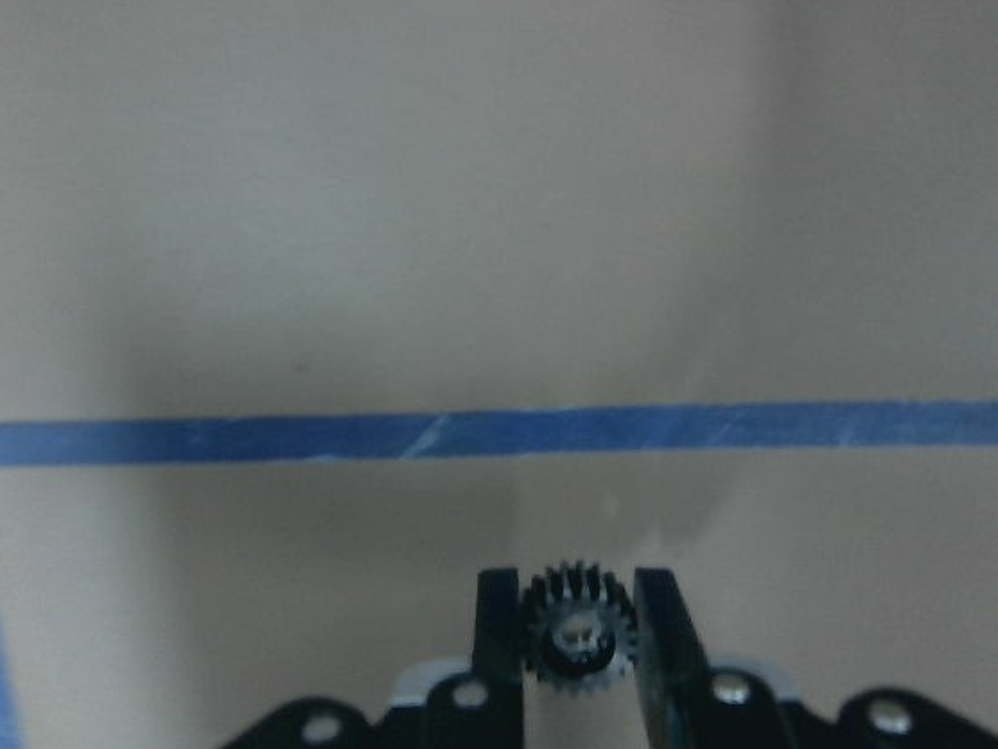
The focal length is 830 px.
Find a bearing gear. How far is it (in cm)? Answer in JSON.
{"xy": [575, 608], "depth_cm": 15.1}
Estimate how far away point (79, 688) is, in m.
0.204
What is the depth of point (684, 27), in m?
0.167
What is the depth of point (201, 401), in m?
0.187
